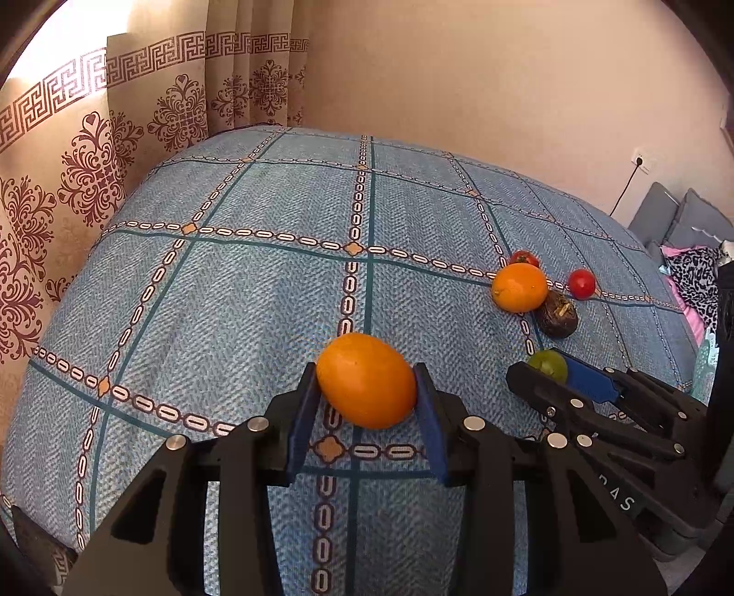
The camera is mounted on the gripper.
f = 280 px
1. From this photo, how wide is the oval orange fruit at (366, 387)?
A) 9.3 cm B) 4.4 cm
B
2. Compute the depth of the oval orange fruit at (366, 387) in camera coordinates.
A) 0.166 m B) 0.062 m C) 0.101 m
C
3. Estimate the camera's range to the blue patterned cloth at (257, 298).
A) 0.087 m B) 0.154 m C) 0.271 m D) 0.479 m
B
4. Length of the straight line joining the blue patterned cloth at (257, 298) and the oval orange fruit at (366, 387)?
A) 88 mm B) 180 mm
A
